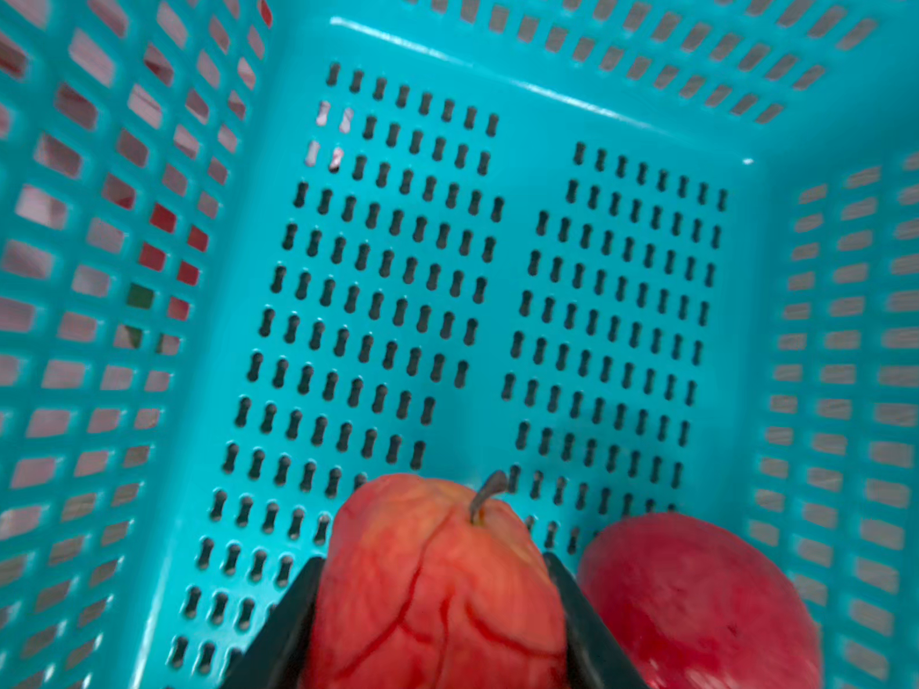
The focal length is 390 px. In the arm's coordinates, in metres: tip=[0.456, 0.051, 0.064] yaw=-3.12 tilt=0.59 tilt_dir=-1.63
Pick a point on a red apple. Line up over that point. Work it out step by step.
Red apple: at (440, 615)
Where the gripper would land: (442, 572)
Error right in the image ≈ -0.002 m
Error up in the image ≈ 0.006 m (measured in the arm's xy plane; from this camera angle, the point appears below the landing spot)
Image right, in the arm's axes = (cos(yaw), sin(yaw)) = (cos(-3.12), sin(-3.12)) = (-1.000, -0.022)
Image up, in the arm's axes = (-sin(yaw), cos(yaw)) = (0.022, -1.000)
Move = error right * image right + error up * image up = -0.002 * (-1.000, -0.022) + 0.006 * (0.022, -1.000) = (0.002, -0.006) m
Goal = tip + move = (0.456, 0.051) + (0.002, -0.006) = (0.458, 0.045) m
Distance to move = sqrt(0.002^2 + (-0.006)^2) = 0.006 m
Lined up already (within 0.02 m)? 0.006 < 0.02, so yes
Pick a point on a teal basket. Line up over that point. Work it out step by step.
Teal basket: at (611, 250)
Where the gripper would land: (442, 572)
Error right in the image ≈ 0.068 m
Error up in the image ≈ 0.095 m
Image right, in the arm's axes = (cos(yaw), sin(yaw)) = (cos(-3.12), sin(-3.12)) = (-1.000, -0.022)
Image up, in the arm's axes = (-sin(yaw), cos(yaw)) = (0.022, -1.000)
Move = error right * image right + error up * image up = 0.068 * (-1.000, -0.022) + 0.095 * (0.022, -1.000) = (-0.066, -0.096) m
Goal = tip + move = (0.456, 0.051) + (-0.066, -0.096) = (0.390, -0.045) m
Distance to move = sqrt((-0.066)^2 + (-0.096)^2) = 0.116 m
Lined up already (within 0.02 m)? 0.116 >= 0.02, so no
